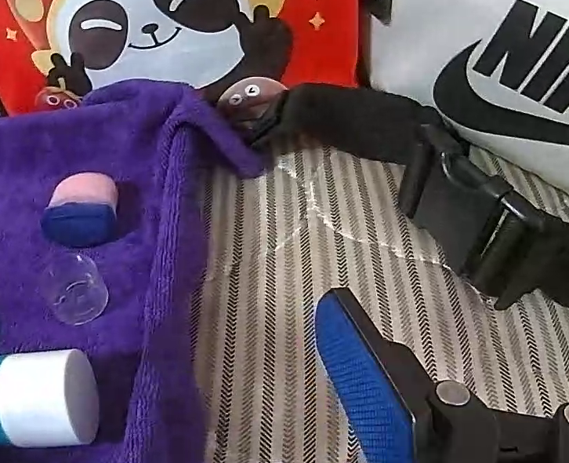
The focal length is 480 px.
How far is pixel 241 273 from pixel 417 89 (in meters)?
0.131

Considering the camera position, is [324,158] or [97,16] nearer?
[97,16]

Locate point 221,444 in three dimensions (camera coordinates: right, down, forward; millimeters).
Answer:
(-19, 78, 164)

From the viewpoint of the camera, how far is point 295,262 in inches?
8.50

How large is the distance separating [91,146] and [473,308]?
0.681 ft

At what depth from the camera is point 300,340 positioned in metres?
0.193

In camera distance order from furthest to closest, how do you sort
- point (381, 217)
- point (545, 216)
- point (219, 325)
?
point (381, 217), point (219, 325), point (545, 216)

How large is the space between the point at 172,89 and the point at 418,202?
0.132 m

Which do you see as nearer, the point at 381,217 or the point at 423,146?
the point at 423,146

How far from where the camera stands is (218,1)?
0.220 m

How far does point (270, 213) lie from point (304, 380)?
8.7 centimetres

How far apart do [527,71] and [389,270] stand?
107 mm

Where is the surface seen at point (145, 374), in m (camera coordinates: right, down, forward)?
(-0.042, 0.047, 0.146)

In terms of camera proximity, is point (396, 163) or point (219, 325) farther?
point (396, 163)

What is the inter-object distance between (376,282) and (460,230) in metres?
0.042

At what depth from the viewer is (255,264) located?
21.6cm

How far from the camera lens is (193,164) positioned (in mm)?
212

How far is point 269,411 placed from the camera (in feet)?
0.567

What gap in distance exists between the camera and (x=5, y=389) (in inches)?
5.30

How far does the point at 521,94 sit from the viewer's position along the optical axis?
7.68 inches

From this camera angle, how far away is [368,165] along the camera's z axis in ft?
0.833

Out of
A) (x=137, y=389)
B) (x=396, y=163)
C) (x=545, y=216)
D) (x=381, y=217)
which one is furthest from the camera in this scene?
(x=396, y=163)

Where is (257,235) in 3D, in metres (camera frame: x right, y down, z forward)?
(-0.013, 0.002, 0.227)
